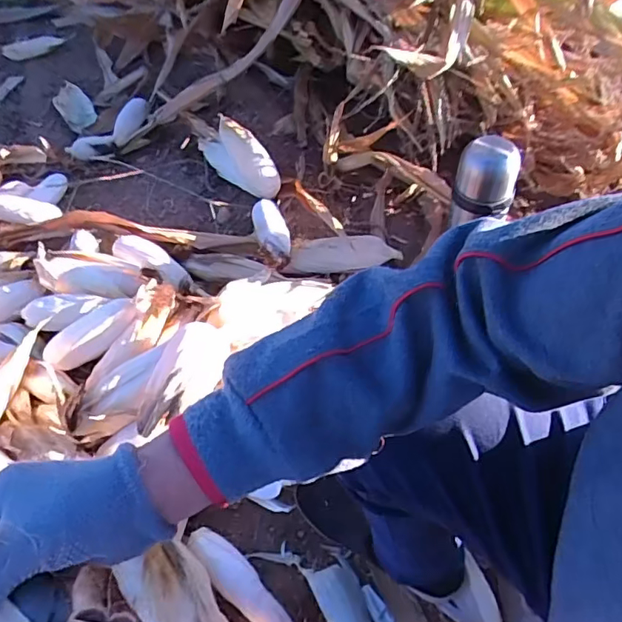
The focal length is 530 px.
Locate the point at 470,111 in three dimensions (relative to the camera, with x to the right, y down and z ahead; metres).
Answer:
(0.329, -0.411, 1.098)

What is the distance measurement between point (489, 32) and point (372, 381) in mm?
1087

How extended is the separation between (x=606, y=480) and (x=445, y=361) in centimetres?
9.1

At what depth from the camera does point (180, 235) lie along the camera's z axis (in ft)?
3.284

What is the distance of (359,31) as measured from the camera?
1.131 metres

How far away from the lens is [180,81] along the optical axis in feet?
4.821

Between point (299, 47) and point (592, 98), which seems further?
point (299, 47)

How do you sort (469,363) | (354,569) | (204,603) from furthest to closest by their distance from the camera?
1. (354,569)
2. (204,603)
3. (469,363)

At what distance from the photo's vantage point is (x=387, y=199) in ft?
3.642

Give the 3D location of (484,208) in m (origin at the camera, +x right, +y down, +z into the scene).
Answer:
(0.279, -0.165, 0.856)

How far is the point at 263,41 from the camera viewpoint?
1.252 metres

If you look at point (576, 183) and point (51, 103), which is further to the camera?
point (51, 103)

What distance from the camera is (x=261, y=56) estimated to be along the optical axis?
4.298 ft

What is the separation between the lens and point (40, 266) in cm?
90.1

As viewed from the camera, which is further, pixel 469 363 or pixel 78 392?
pixel 78 392

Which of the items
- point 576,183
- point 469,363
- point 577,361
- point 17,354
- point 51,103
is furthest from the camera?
point 51,103

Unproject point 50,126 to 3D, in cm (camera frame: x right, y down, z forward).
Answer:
(-67.8, -48.1, 138.6)

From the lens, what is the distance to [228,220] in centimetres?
105.6

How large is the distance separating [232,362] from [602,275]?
0.639 feet

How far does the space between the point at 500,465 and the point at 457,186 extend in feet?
1.908

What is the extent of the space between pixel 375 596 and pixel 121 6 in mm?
1463

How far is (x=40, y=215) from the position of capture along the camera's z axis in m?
1.051

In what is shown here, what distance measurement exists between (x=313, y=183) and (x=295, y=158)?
0.084m
